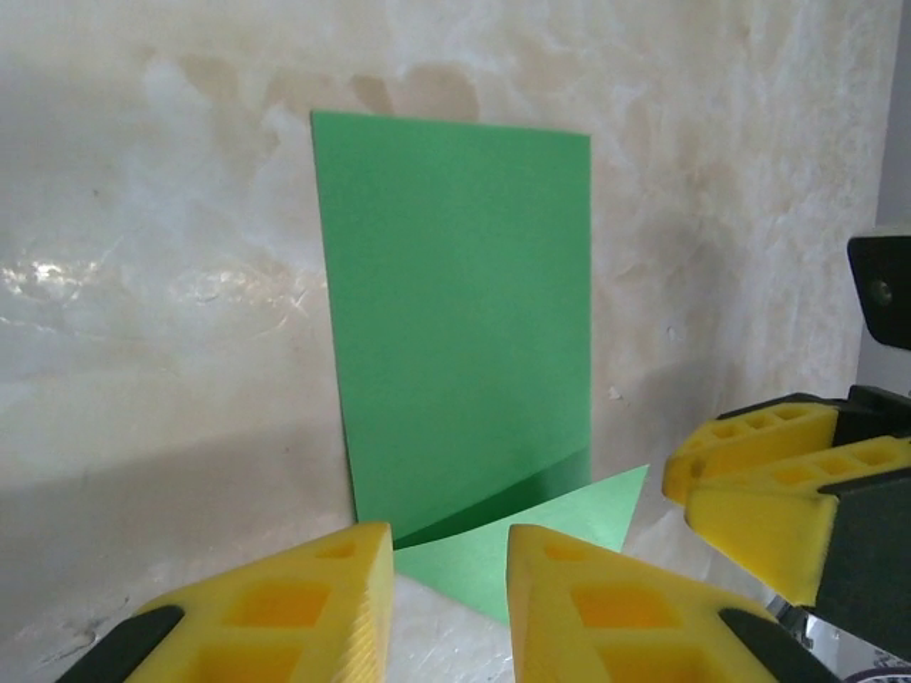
So how far away from us is the green paper at x=457, y=234 in this picture?
Answer:
The green paper at x=457, y=234 has a depth from the camera of 148 millimetres.
What move in the plane at right angles to the fingers makes the tool tip face the green paper at x=457, y=234 head-on?
Answer:
The sideways and vertical offset from the gripper's axis to the green paper at x=457, y=234 is 2 millimetres right and 33 millimetres up.
